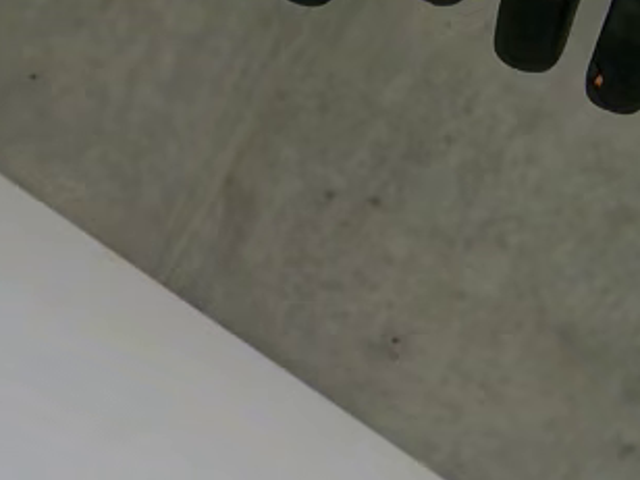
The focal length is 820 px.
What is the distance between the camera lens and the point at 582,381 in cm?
65.7

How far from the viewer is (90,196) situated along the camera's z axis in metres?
0.771

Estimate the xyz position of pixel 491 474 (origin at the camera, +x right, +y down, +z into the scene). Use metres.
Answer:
(0.143, 0.197, 0.683)

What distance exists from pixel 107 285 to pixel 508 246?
0.330 m

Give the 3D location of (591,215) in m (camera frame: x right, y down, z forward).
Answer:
(0.209, -0.018, 0.647)

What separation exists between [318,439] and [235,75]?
1.048ft

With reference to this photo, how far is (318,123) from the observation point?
0.703 metres

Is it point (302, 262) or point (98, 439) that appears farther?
point (302, 262)

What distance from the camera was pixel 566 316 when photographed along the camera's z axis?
0.657 metres

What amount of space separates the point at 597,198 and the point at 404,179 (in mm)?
151

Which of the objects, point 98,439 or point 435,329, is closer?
point 98,439

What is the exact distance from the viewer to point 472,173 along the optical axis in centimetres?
67.0

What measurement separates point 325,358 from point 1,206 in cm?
31.6

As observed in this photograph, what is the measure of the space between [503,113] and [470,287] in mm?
141

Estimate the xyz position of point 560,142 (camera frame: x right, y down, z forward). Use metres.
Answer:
(0.185, -0.075, 0.650)

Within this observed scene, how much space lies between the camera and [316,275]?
71.3 cm

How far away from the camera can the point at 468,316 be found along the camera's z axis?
679 millimetres

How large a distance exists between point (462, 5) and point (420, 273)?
0.215 meters

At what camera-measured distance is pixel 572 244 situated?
0.653m

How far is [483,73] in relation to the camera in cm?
66.3
